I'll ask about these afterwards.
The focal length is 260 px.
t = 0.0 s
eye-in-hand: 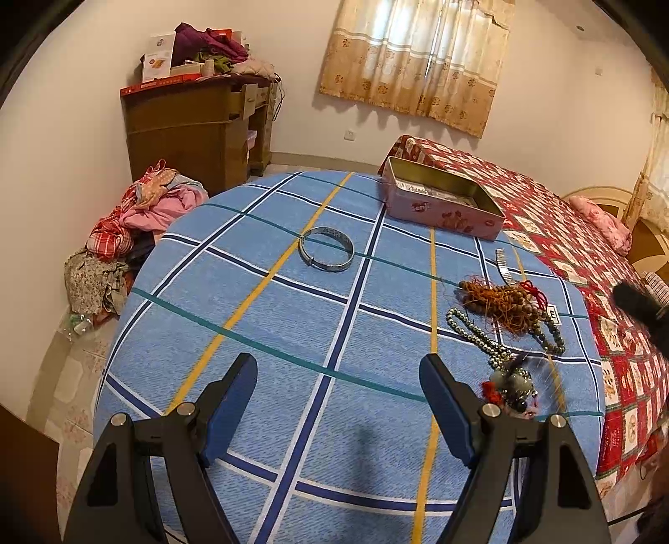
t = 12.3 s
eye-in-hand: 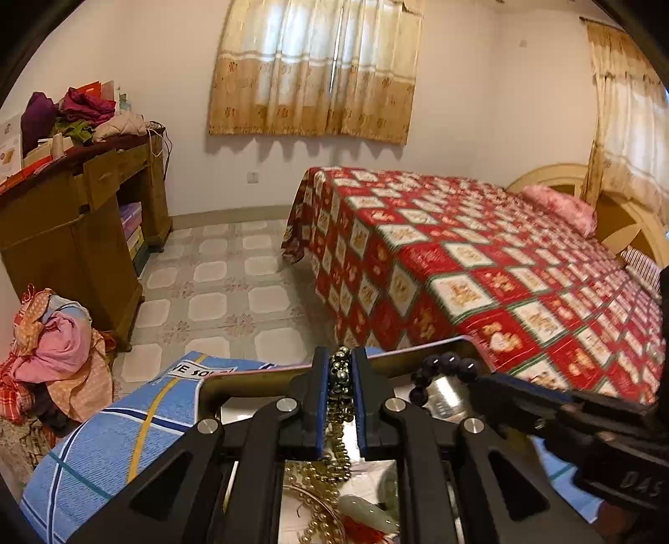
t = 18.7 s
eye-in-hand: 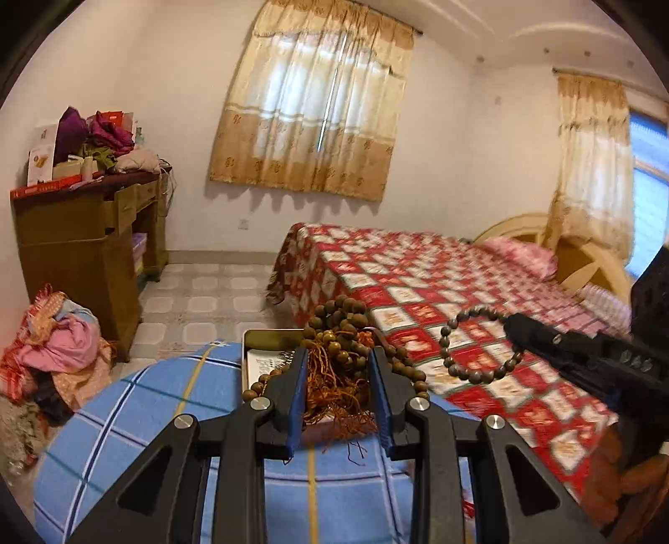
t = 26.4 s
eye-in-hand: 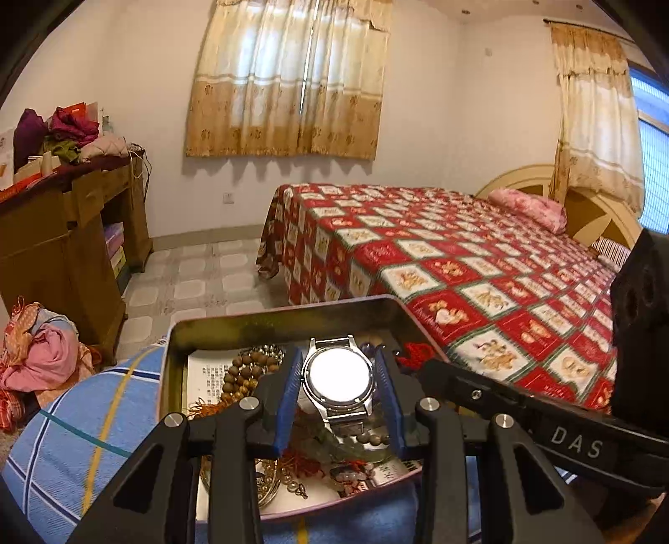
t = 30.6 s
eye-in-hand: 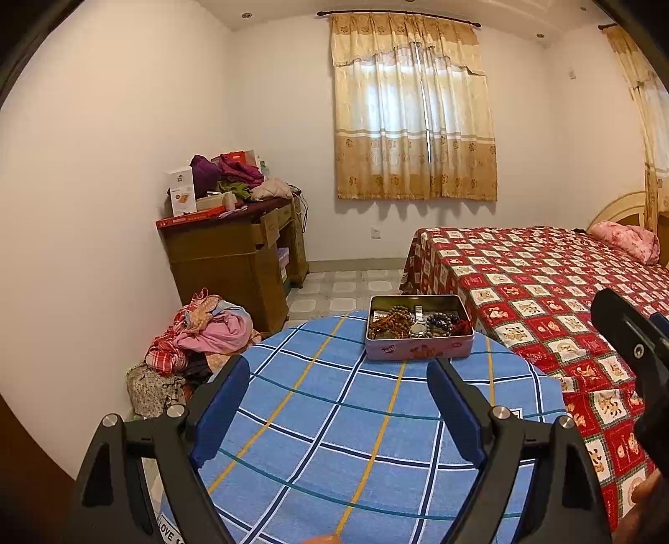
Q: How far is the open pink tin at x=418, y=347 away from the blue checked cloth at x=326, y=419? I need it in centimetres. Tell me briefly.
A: Around 19.8 cm.
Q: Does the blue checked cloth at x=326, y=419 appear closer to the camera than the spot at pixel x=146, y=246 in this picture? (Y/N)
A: Y
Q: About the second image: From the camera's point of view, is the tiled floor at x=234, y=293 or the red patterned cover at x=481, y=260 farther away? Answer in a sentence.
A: The more distant is the tiled floor.
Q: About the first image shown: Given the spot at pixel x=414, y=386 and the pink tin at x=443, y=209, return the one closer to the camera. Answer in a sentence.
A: That's the spot at pixel x=414, y=386.
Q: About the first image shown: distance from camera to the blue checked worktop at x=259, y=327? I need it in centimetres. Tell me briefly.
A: 18.4 cm.
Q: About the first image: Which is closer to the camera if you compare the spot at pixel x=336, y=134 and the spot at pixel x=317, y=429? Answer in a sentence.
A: The spot at pixel x=317, y=429 is nearer.
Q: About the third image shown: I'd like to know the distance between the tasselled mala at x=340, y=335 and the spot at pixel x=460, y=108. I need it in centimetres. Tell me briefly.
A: Approximately 311.0 cm.
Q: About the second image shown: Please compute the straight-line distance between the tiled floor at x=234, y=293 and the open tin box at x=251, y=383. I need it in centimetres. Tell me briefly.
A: Around 112.3 cm.
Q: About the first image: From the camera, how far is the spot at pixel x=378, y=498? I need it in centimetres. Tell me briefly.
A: 10.8 cm or so.
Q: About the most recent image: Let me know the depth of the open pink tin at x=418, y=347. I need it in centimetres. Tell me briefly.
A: Depth: 42.4 cm.
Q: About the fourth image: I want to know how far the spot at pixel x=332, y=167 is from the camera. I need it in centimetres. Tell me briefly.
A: Roughly 193.5 cm.
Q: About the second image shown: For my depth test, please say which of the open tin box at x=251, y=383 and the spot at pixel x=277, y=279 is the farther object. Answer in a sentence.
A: The spot at pixel x=277, y=279 is farther.
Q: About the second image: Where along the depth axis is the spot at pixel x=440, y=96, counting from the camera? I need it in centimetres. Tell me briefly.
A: Around 161.4 cm.
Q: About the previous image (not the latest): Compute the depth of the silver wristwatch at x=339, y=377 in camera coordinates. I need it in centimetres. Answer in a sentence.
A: The silver wristwatch at x=339, y=377 sits about 11.6 cm away.
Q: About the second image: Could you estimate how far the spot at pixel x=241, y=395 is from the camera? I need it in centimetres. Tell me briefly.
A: Looks like 15.7 cm.
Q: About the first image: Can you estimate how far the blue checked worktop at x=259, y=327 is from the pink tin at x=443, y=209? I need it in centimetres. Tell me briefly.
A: Just about 30.4 cm.
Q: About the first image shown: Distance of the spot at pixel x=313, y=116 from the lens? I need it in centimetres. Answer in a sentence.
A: The depth is 179.0 cm.
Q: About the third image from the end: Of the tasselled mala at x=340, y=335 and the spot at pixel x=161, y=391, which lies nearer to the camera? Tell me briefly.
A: the tasselled mala at x=340, y=335
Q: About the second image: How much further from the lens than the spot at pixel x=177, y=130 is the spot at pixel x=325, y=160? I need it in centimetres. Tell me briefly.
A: 53.8 cm more distance.
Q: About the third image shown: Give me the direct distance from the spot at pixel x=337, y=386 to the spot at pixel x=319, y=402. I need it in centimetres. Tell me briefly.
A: Just about 1.3 cm.
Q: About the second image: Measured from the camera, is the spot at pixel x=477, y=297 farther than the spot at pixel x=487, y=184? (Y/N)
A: N
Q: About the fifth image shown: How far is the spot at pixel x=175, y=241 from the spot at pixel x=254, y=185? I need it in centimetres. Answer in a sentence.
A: They're about 63.8 cm apart.
